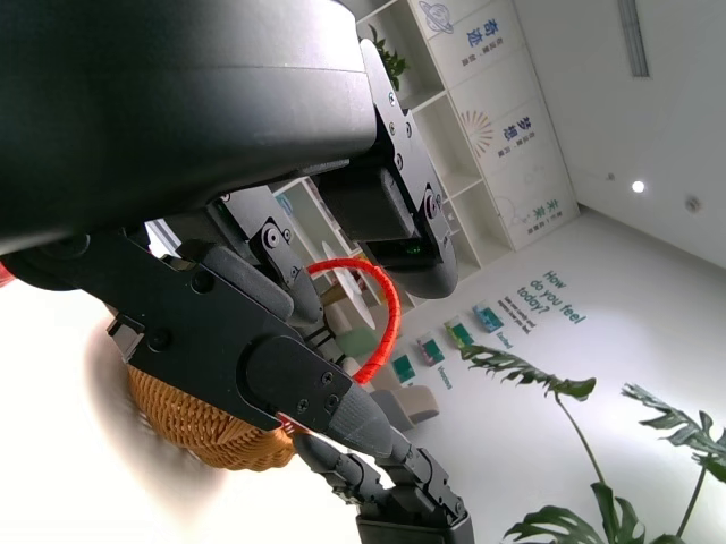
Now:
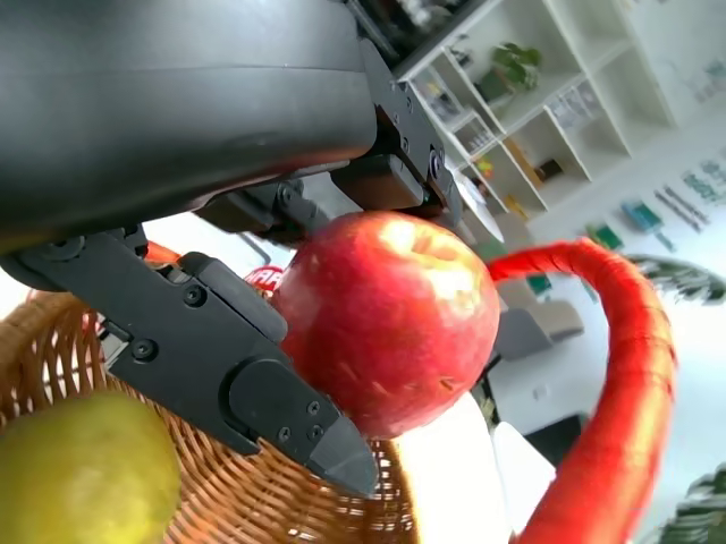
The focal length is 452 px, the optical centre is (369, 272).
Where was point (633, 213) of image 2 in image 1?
[481, 314]
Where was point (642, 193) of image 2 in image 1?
[488, 299]
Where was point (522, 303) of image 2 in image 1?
[388, 386]
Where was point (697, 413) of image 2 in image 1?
[523, 485]
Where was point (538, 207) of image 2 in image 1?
[406, 303]
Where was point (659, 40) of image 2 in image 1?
[501, 182]
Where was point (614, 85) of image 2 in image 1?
[469, 210]
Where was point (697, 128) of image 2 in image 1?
[528, 253]
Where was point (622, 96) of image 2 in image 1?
[475, 220]
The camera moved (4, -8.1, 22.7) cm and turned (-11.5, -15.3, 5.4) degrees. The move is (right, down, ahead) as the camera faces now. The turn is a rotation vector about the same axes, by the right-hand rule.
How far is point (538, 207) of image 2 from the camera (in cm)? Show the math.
In image 1: (406, 303)
Lens distortion: small
Without the rotation = (406, 303) rotated by (11.5, 15.3, -5.4) degrees = (533, 201)
Disparity in y = 201 − 207 = -6 px, too small to triangulate
Estimated depth ≈ 363.0 cm
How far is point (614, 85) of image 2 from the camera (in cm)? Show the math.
In image 1: (469, 210)
Lens distortion: small
Without the rotation = (469, 210) rotated by (11.5, 15.3, -5.4) degrees = (605, 84)
Disparity in x = 605 − 614 = -9 px, too small to triangulate
Estimated depth ≈ 311.2 cm
